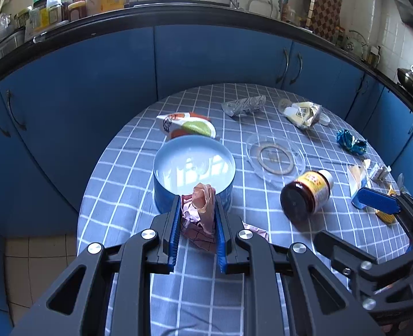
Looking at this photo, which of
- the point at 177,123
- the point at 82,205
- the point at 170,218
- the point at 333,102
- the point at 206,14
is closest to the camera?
the point at 170,218

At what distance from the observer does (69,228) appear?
558 millimetres

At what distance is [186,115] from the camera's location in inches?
8.55

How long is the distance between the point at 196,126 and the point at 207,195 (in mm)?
120

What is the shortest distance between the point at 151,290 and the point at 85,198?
0.407 ft

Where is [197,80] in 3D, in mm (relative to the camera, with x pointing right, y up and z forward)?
(-17, 195, 363)

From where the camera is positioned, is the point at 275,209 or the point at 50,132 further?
the point at 50,132

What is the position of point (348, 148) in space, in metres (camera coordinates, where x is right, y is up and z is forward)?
(0.279, 0.034, 0.262)

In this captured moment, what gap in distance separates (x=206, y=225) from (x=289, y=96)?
1.329 ft

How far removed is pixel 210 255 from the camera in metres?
0.146

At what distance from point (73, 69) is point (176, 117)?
243mm

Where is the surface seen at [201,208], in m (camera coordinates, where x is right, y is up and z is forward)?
(-0.003, -0.023, 0.100)

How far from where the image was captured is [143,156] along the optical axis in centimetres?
21.4

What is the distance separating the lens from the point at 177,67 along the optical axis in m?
0.323

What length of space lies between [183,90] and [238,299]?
0.388 meters

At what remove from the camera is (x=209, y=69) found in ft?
1.150

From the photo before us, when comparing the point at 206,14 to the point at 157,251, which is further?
the point at 206,14

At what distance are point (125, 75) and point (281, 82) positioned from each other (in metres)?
0.430

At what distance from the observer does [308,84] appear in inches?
19.71

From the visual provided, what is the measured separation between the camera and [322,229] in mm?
168

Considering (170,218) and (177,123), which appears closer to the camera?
(170,218)

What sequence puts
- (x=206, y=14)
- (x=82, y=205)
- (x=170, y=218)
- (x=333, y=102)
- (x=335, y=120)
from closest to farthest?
1. (x=170, y=218)
2. (x=82, y=205)
3. (x=206, y=14)
4. (x=335, y=120)
5. (x=333, y=102)

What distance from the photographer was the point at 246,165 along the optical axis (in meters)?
0.221
